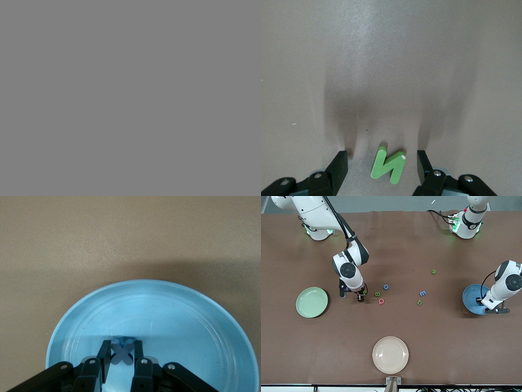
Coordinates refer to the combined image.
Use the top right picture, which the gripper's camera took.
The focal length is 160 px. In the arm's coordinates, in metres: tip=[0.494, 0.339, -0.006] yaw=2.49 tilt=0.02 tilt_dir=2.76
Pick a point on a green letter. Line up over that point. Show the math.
Green letter: pixel (389, 165)
Going straight down, the gripper lands at: (382, 156)
Error right in the picture ≈ 0.007 m
Error up in the picture ≈ -0.006 m
Picture right, in the arm's axes = (cos(yaw), sin(yaw)) = (cos(2.49), sin(2.49)) = (-0.795, 0.606)
Picture up, in the arm's axes = (-sin(yaw), cos(yaw)) = (-0.606, -0.795)
Move = error right · picture right + error up · picture up = 0.007 · (-0.795, 0.606) + (-0.006) · (-0.606, -0.795) = (-0.002, 0.009) m
New position = tip + move = (0.494, 0.339) + (-0.002, 0.009) = (0.492, 0.348) m
Distance to move = √((-0.002)² + 0.009²) = 0.009 m
Lined up before moving (within 0.02 m)? 0.009 < 0.02, so yes
